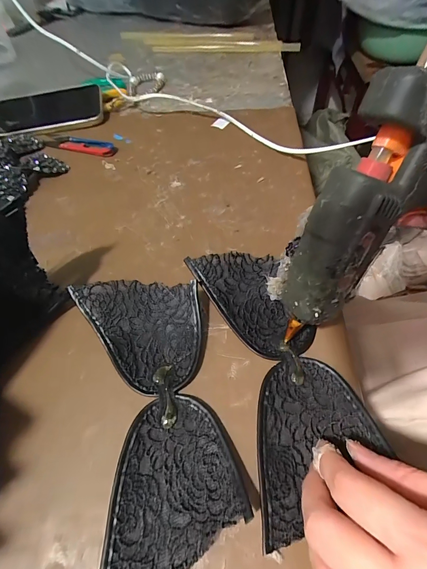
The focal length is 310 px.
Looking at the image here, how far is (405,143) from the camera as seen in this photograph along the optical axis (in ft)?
0.593

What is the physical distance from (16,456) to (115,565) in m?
0.099

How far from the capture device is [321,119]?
109.3 cm

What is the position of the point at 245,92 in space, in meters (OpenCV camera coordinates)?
(0.049, -0.297, 0.479)

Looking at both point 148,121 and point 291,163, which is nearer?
point 291,163

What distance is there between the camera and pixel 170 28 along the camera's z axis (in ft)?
2.055

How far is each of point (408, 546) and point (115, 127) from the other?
510mm

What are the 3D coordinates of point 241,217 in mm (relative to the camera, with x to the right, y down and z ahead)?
(30, -72, 335)

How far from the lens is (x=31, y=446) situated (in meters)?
0.219

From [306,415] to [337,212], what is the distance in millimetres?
141

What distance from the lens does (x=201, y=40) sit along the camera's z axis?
22.90 inches

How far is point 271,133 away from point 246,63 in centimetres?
17.7

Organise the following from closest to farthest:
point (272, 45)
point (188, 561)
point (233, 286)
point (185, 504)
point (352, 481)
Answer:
1. point (352, 481)
2. point (188, 561)
3. point (185, 504)
4. point (233, 286)
5. point (272, 45)

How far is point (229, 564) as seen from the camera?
179 millimetres

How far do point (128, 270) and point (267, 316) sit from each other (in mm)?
143

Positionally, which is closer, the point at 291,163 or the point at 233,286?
the point at 233,286

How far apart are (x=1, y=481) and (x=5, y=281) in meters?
0.139

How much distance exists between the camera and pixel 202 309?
27.1 cm

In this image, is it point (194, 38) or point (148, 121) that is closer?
point (148, 121)

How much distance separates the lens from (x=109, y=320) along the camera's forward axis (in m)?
0.256

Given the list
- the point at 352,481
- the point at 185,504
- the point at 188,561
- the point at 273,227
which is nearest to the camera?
the point at 352,481

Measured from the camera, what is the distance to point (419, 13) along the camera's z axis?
0.761 meters

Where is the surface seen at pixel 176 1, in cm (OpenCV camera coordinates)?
(-7.4, -55.8, 61.0)
